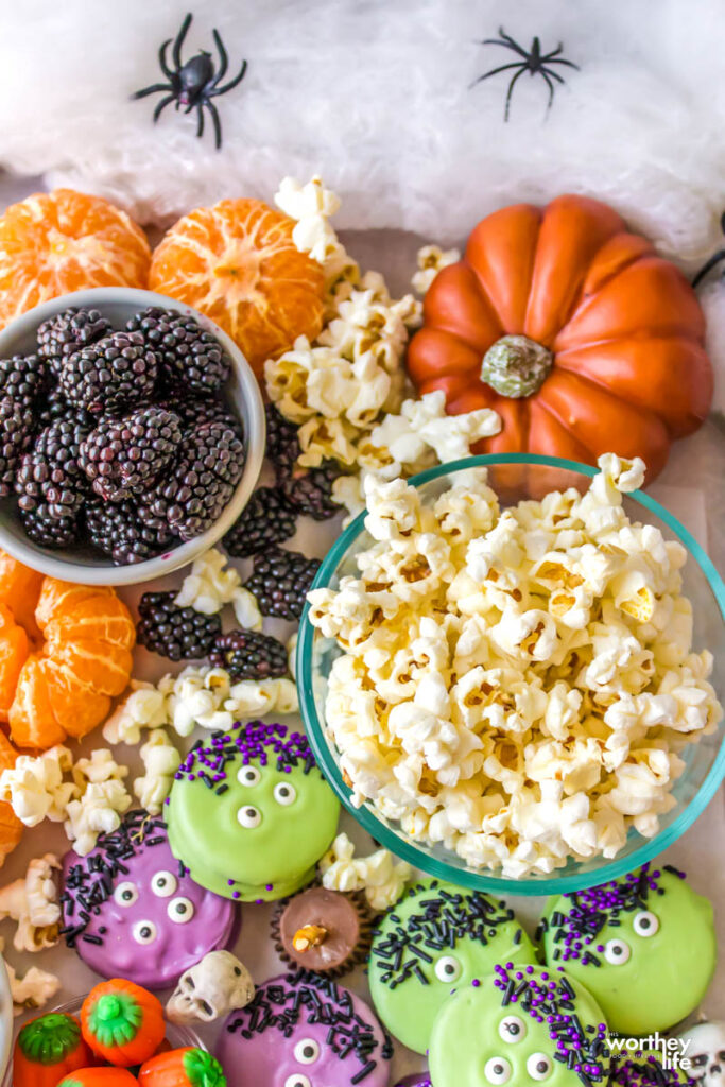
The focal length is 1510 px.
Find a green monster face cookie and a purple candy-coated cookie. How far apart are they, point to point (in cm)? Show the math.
Green monster face cookie: pixel (252, 812), depth ≈ 44.7 cm
Purple candy-coated cookie: pixel (141, 907), depth ≈ 45.0 cm
Gap across the image ≈ 4.4 cm
Depth gap = 45.0 - 44.7 = 0.3 cm
Straight-line distance = √(gap across the image² + depth gap²) = √(4.4² + 0.3²) = 4.4 cm
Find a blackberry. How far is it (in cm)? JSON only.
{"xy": [197, 481], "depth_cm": 42.6}
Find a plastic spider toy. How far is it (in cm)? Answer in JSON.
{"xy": [193, 81], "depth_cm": 49.2}
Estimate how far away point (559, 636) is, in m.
0.403
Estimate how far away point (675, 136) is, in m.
0.477
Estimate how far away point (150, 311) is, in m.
0.440
